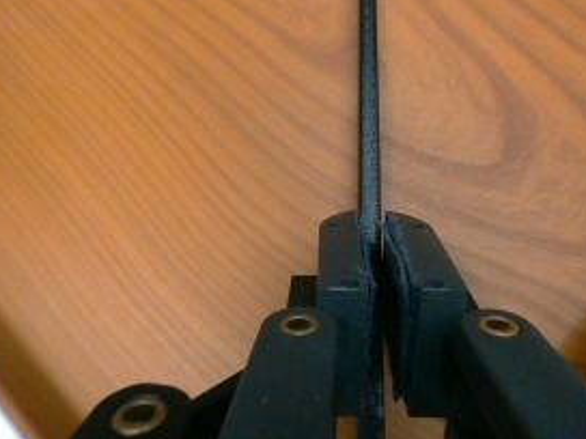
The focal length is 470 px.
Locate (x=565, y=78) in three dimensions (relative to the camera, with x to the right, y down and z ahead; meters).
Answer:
(0.076, -0.039, 0.125)

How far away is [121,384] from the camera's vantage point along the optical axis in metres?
0.112

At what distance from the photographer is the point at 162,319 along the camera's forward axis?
0.116 m

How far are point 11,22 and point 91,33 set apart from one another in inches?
0.99

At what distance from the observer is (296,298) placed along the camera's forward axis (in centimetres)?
8.7

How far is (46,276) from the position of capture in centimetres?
12.2

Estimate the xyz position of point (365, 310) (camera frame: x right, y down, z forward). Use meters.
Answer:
(0.012, 0.015, 0.075)

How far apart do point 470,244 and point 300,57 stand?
7.1 centimetres

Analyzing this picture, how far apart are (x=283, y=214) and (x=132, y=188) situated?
4.1 centimetres

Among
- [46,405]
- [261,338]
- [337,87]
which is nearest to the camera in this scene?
[261,338]

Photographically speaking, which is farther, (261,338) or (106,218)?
(106,218)

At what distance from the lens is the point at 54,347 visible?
4.59 inches

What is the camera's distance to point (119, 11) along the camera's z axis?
0.146m

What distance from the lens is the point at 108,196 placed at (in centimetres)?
12.8

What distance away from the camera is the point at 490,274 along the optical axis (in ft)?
0.365

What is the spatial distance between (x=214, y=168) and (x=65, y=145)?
0.138 feet

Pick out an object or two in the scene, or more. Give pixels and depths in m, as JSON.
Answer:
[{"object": "stick", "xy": [369, 95], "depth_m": 0.126}]
